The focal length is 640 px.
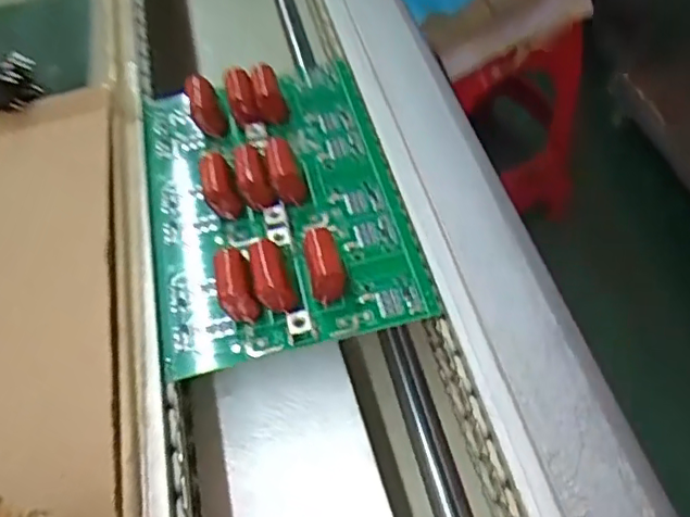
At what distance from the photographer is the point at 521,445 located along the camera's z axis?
0.239 m

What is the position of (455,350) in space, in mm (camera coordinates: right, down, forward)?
(47, 39, 276)

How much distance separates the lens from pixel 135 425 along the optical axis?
253mm

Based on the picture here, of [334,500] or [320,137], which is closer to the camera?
[334,500]

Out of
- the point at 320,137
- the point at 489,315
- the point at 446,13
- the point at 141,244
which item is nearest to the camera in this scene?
the point at 489,315

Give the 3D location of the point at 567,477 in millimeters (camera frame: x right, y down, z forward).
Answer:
(79, 77, 228)

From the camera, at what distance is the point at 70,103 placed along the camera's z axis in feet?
1.235

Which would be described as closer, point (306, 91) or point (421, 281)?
point (421, 281)

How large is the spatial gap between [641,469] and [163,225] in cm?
23.9

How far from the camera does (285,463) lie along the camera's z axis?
11.85 inches

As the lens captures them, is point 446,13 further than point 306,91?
Yes

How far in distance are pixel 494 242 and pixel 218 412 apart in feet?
0.510

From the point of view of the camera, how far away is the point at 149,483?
24.2 centimetres

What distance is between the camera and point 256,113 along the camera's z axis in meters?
0.356

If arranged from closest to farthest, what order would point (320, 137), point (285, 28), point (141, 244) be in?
point (141, 244) < point (320, 137) < point (285, 28)

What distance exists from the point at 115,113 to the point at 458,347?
0.760 feet

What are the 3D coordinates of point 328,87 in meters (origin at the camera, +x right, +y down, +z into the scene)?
(-0.010, -0.102, 0.384)

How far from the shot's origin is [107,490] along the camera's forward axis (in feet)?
0.767

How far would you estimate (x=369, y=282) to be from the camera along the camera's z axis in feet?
0.972

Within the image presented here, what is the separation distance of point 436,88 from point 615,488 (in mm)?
225

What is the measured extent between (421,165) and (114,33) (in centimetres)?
23.0

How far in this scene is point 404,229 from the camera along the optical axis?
0.313 metres
